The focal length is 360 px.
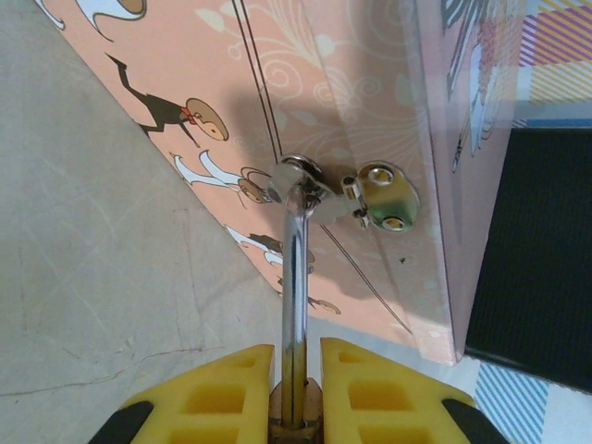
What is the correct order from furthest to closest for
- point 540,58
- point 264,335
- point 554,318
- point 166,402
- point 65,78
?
point 540,58 > point 554,318 > point 264,335 > point 65,78 > point 166,402

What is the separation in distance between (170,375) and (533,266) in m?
0.418

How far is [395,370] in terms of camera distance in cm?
7.4

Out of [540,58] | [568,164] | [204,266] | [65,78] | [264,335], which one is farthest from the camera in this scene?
[540,58]

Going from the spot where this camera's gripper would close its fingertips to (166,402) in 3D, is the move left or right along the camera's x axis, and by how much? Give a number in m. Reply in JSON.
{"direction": "left", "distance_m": 0.022}

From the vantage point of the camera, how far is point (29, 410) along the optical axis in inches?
3.75

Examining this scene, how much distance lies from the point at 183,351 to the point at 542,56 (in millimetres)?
577

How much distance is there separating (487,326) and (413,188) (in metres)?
0.406

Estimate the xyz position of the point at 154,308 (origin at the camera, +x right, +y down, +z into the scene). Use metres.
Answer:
(-0.047, 0.029, 0.124)

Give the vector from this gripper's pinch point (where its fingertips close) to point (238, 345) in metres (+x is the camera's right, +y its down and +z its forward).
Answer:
(-0.025, 0.021, 0.073)

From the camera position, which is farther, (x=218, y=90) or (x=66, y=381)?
(x=66, y=381)

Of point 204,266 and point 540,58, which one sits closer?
point 204,266

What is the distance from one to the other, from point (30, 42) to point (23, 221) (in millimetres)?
42

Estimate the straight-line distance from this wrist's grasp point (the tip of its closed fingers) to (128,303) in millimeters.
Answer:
58

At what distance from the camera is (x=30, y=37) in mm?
84

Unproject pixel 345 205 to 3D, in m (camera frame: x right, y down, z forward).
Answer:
(0.013, -0.004, 0.089)

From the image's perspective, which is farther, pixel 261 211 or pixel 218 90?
pixel 261 211

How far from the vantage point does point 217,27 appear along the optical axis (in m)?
0.063

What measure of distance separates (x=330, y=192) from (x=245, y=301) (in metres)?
0.095

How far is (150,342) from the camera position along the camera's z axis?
0.411 feet

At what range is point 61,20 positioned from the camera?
84 mm

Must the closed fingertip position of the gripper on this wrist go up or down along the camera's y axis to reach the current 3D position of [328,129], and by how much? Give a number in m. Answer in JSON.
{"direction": "up", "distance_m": 0.054}

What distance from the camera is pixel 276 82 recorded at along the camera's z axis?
67 millimetres

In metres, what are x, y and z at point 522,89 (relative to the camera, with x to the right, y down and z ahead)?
(0.348, -0.202, 0.540)

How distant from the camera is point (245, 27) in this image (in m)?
0.060

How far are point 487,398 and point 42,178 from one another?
632 mm

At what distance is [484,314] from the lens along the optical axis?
414 millimetres
